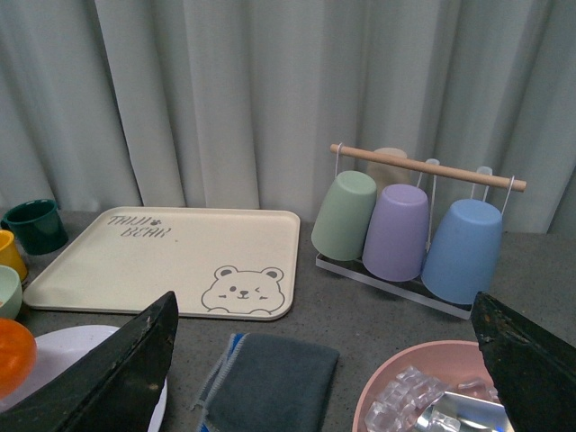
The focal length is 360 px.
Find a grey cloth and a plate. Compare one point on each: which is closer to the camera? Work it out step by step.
Grey cloth: at (268, 382), depth ~ 37.2 cm
Plate: at (63, 346), depth ~ 41.5 cm
Compare the depths: 37.2 < 41.5
Answer: grey cloth
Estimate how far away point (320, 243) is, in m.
0.498
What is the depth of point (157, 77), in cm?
57.3
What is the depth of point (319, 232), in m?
0.495
